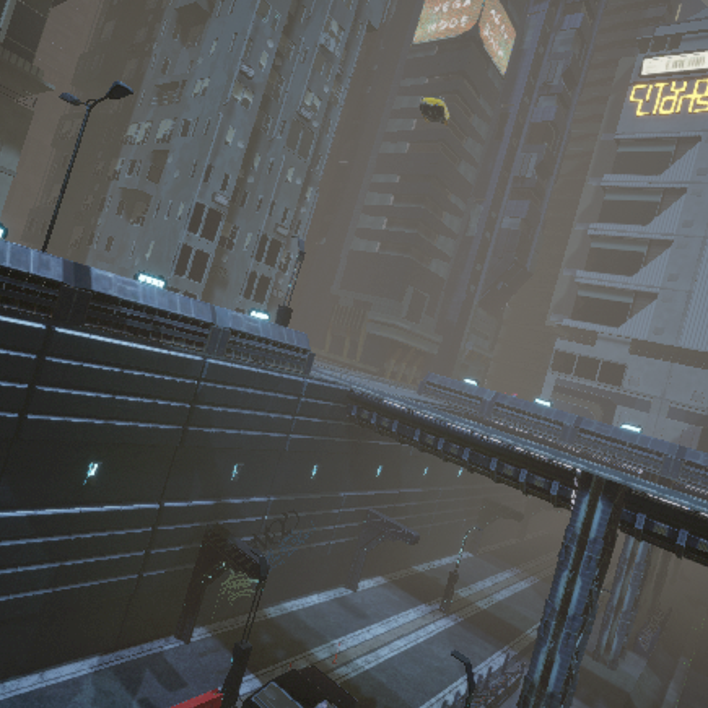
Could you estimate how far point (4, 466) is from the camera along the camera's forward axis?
53.6 ft

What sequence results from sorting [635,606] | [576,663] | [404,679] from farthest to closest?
[635,606], [404,679], [576,663]

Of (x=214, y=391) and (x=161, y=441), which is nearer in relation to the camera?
(x=161, y=441)

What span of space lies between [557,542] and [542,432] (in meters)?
29.6

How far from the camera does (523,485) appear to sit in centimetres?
2229

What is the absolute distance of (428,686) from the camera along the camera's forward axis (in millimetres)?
24963

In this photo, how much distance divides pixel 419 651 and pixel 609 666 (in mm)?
13211

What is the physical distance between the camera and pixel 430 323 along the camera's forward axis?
62318 millimetres

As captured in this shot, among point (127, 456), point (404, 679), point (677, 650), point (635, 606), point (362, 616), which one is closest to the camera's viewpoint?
point (127, 456)

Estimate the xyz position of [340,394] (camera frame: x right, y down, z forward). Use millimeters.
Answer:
(-722, 2116, 27895)

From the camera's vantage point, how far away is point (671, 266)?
5626 centimetres

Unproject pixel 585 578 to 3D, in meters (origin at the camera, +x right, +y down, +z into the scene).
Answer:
(8.78, 8.51, 20.34)

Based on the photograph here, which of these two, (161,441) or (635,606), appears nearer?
(161,441)

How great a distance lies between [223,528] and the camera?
75.1ft

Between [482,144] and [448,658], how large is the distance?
180 ft

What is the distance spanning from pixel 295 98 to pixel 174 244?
15.0 metres

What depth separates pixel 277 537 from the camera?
2661 centimetres

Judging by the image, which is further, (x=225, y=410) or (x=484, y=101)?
(x=484, y=101)

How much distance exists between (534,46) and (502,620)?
6197 centimetres

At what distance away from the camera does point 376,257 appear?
58670 mm

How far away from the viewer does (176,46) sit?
41111mm

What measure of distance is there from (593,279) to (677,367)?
13182mm

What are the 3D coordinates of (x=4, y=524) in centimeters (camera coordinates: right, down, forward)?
(-1098, 532, 1643)
